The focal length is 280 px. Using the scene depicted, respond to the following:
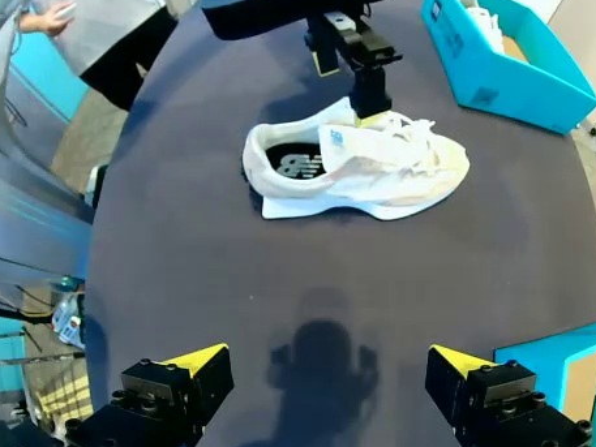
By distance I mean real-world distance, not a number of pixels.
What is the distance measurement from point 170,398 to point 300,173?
293 millimetres

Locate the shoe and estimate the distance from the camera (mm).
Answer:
(351, 167), 264 mm

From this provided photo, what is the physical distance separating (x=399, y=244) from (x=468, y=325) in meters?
0.147

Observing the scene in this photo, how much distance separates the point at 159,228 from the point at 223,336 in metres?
0.185

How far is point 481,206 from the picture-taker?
0.339 metres

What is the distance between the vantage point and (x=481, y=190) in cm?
34.6

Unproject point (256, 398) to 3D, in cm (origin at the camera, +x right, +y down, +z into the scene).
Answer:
(-5.9, 21.7, 29.3)

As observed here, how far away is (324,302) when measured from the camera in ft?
1.058

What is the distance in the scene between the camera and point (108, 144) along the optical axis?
1.470 m

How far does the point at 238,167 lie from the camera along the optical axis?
1.287 feet

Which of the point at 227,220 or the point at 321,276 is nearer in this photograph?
the point at 321,276

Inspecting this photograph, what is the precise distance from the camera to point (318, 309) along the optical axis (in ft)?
1.052

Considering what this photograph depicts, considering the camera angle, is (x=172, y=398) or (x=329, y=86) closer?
(x=172, y=398)

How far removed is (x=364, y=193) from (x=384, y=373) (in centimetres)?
21.9

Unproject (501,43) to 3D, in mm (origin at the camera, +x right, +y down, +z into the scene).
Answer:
(493, -489, 444)

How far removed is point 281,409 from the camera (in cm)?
28.5

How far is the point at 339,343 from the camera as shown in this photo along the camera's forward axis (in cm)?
30.5

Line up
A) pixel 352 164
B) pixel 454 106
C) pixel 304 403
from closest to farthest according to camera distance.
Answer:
pixel 352 164
pixel 304 403
pixel 454 106
